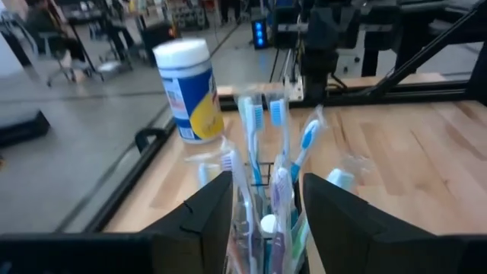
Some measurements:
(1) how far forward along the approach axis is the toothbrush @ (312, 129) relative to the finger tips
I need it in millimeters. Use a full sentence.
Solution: Moving straight along its axis, the tool tip reaches the level of the toothbrush @ (312, 129) after 134 millimeters.
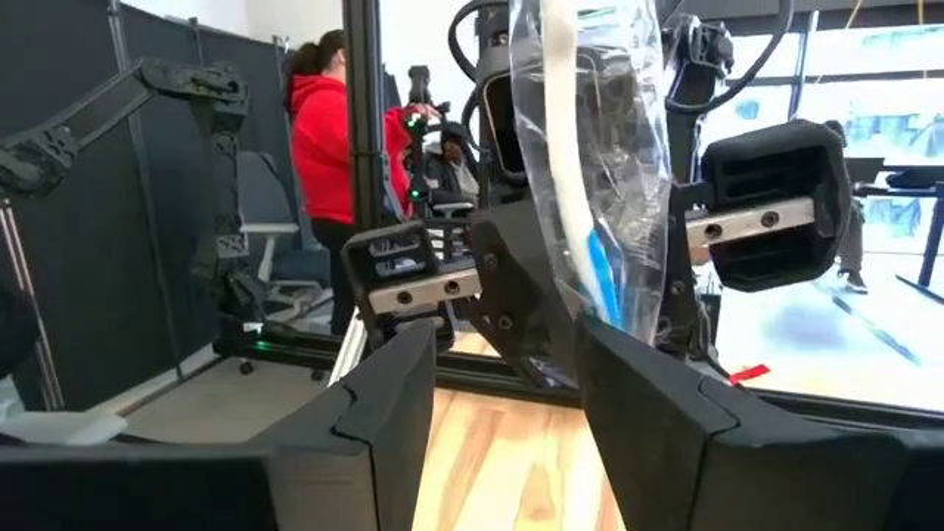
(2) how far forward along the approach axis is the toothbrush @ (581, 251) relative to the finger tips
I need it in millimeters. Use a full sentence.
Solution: Moving straight along its axis, the tool tip reaches the level of the toothbrush @ (581, 251) after 6 millimeters.
